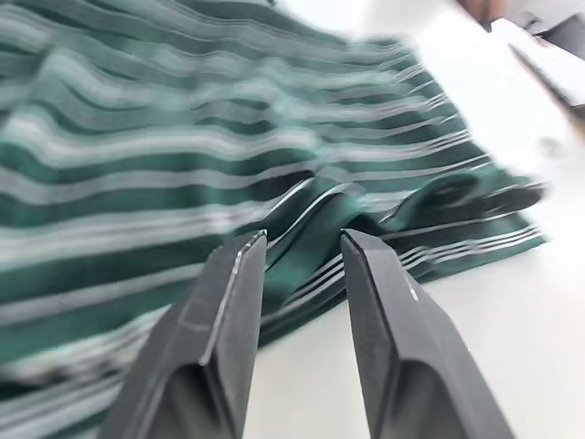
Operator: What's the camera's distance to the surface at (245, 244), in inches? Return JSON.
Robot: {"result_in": 3.1}
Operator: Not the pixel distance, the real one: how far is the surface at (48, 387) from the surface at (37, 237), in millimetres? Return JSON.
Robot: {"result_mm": 67}
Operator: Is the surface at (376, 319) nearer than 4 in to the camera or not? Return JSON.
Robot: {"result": true}
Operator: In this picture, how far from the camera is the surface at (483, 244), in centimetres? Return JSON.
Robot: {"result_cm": 19.5}
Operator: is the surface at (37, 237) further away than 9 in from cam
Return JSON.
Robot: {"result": false}
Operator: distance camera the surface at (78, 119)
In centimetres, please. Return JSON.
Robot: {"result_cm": 15.9}
